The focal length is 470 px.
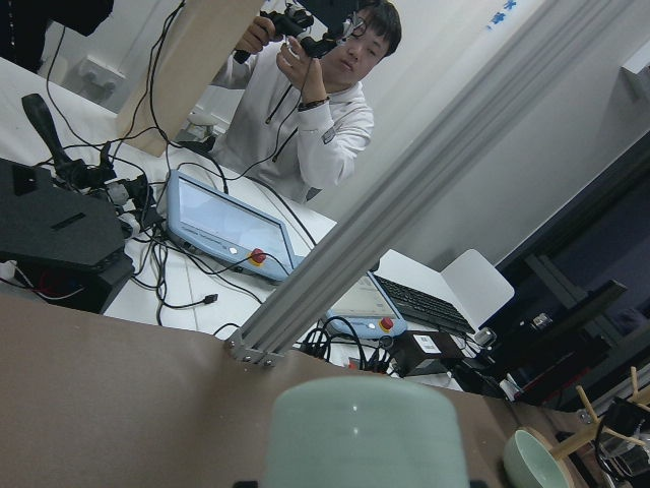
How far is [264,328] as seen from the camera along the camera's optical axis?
0.545 m

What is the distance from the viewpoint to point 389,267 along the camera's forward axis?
150.1 cm

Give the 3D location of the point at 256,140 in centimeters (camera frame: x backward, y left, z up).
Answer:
(-141.2, 20.7, 31.6)

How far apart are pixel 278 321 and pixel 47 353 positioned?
23.1cm

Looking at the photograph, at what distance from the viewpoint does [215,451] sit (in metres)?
0.453

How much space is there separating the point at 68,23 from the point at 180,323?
101.9 cm

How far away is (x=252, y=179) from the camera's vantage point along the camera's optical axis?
1.273 meters

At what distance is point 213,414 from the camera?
0.485 m

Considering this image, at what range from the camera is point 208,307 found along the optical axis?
0.772 meters

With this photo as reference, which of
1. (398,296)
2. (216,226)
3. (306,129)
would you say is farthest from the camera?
(398,296)

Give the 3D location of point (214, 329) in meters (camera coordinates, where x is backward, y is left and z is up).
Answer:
(-0.743, 0.174, -0.131)

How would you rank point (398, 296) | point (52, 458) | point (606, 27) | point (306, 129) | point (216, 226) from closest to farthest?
point (52, 458), point (606, 27), point (216, 226), point (306, 129), point (398, 296)

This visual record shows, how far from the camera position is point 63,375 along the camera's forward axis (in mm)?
406

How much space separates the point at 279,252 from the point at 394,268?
618 mm

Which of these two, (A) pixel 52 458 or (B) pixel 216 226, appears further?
(B) pixel 216 226

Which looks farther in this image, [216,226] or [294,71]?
[294,71]

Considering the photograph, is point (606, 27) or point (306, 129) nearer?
point (606, 27)

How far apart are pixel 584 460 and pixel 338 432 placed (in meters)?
1.227

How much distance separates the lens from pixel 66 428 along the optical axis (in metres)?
0.375

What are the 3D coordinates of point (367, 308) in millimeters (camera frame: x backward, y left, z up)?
(-1101, -97, -144)

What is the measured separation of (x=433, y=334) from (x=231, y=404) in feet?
2.466

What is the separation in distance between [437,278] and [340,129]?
69.9cm

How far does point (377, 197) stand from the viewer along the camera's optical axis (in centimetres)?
47.4
